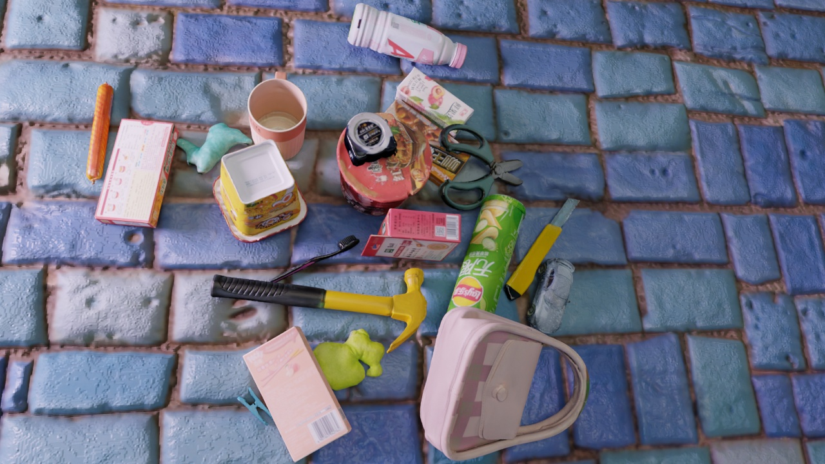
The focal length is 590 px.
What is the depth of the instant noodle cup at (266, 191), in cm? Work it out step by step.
Edges: (238, 150), (276, 233)
Actual size across the view ≈ 12.9 cm
Size in the image = sqrt((276 - 238)^2 + (233 - 150)^2) = 91 px
Distance = focal length * actual size / size in the image = 590 * 12.9 / 91 = 83.6 cm
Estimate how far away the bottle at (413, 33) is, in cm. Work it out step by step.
Edges: (351, 22), (466, 55)
Actual size across the view ≈ 20.1 cm
Size in the image = sqrt((466 - 351)^2 + (55 - 22)^2) = 120 px
Distance = focal length * actual size / size in the image = 590 * 20.1 / 120 = 98.8 cm
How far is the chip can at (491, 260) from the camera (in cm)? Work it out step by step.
Edges: (509, 196), (472, 306)
Actual size across the view ≈ 17.6 cm
Size in the image = sqrt((509 - 472)^2 + (306 - 196)^2) = 116 px
Distance = focal length * actual size / size in the image = 590 * 17.6 / 116 = 89.5 cm
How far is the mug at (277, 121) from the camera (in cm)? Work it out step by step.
Edges: (284, 72), (285, 160)
Actual size across the view ≈ 13.1 cm
Size in the image = sqrt((285 - 284)^2 + (160 - 72)^2) = 88 px
Distance = focal length * actual size / size in the image = 590 * 13.1 / 88 = 87.8 cm
